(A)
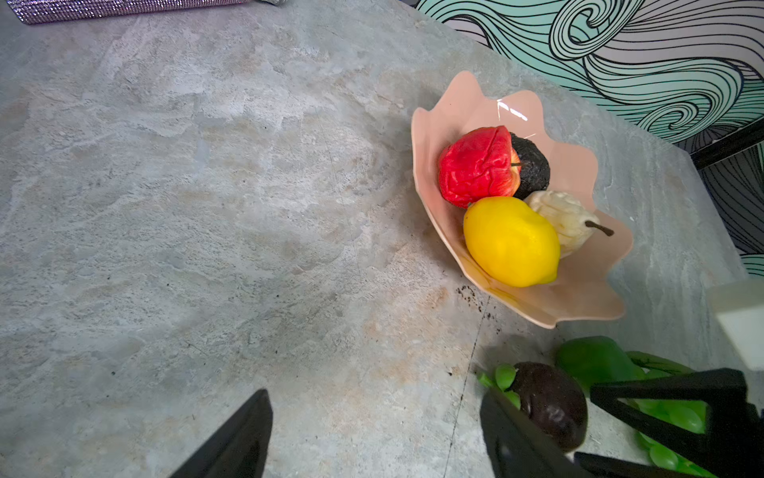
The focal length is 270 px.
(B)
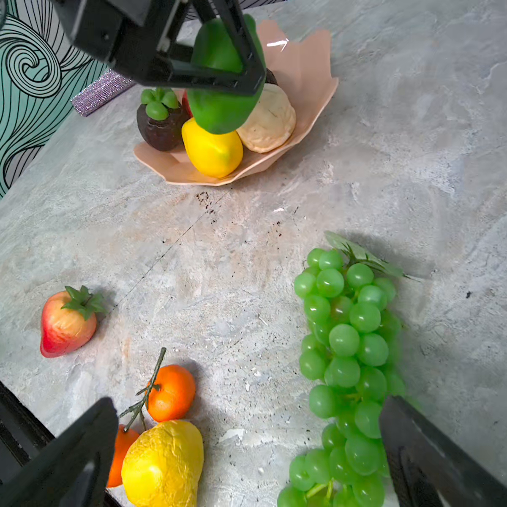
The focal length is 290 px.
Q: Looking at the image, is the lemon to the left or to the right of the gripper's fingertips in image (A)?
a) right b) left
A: a)
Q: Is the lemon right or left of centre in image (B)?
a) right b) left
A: b)
